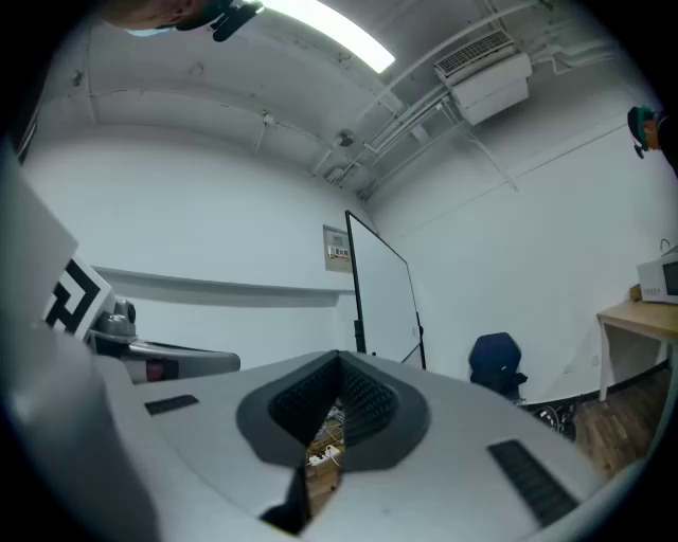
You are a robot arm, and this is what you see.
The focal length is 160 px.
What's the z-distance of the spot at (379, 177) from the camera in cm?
The spot at (379, 177) sits about 221 cm away.
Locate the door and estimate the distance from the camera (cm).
I'd need a view that shows the door, and this one doesn't.
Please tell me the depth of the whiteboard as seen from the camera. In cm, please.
Estimated at 94 cm.
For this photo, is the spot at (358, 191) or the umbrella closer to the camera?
I can't see the umbrella here.
